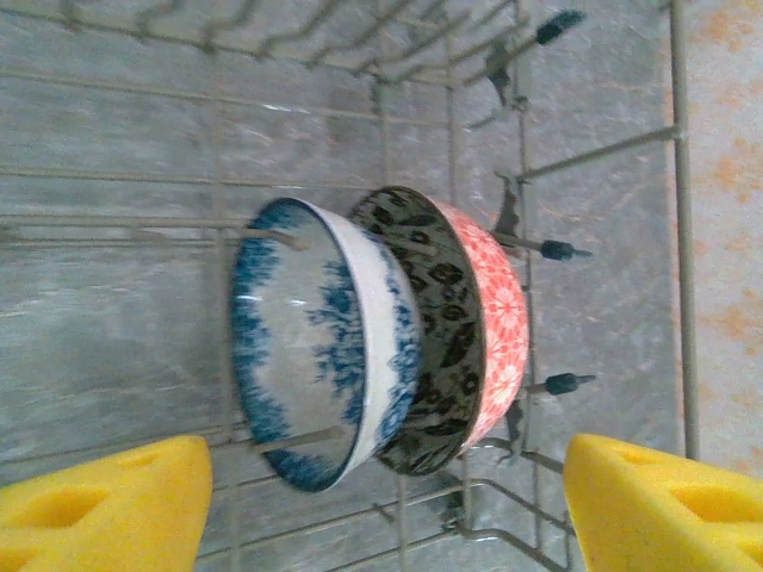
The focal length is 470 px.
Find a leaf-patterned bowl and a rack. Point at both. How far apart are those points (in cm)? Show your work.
Leaf-patterned bowl: at (324, 315), depth ≈ 23.7 cm
Rack: at (104, 229), depth ≈ 22.6 cm
Offset in the image plane ≈ 11.5 cm
Depth offset = 23.7 − 22.6 = 1.1 cm
Straight-line distance = √(offset in the image plane² + depth offset²) = √(11.5² + 1.1²) = 11.6 cm
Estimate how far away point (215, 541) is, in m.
0.243
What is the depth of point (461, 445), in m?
0.169
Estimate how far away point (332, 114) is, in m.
0.280
